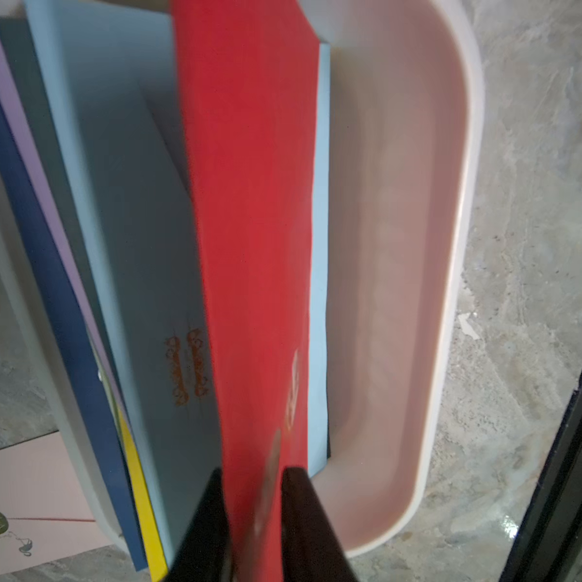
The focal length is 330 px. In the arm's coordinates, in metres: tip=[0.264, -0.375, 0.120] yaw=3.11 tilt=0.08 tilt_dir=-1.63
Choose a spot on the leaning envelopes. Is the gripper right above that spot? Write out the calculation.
Leaning envelopes: pixel (110, 175)
Where the gripper would land: (257, 312)
Error right in the picture ≈ -0.043 m
Error up in the picture ≈ 0.078 m
Picture right, in the arm's axes = (cos(yaw), sin(yaw)) = (cos(3.11), sin(3.11)) = (-1.000, 0.032)
Picture up, in the arm's axes = (-sin(yaw), cos(yaw)) = (-0.032, -1.000)
Move = error right * picture right + error up * picture up = -0.043 * (-1.000, 0.032) + 0.078 * (-0.032, -1.000) = (0.041, -0.079) m
Goal = tip + move = (0.264, -0.375) + (0.041, -0.079) = (0.305, -0.454) m
Length of the move = sqrt(0.041^2 + (-0.079)^2) = 0.089 m
Lined up (within 0.02 m)? 0.089 >= 0.02, so no
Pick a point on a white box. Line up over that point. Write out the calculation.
White box: pixel (428, 253)
Where the gripper would land: (257, 312)
Error right in the picture ≈ 0.066 m
Error up in the picture ≈ 0.049 m
Picture right, in the arm's axes = (cos(yaw), sin(yaw)) = (cos(3.11), sin(3.11)) = (-1.000, 0.032)
Picture up, in the arm's axes = (-sin(yaw), cos(yaw)) = (-0.032, -1.000)
Move = error right * picture right + error up * picture up = 0.066 * (-1.000, 0.032) + 0.049 * (-0.032, -1.000) = (-0.068, -0.047) m
Goal = tip + move = (0.264, -0.375) + (-0.068, -0.047) = (0.196, -0.422) m
Length of the move = sqrt((-0.068)^2 + (-0.047)^2) = 0.083 m
Already lined up (within 0.02 m)? 0.083 >= 0.02, so no
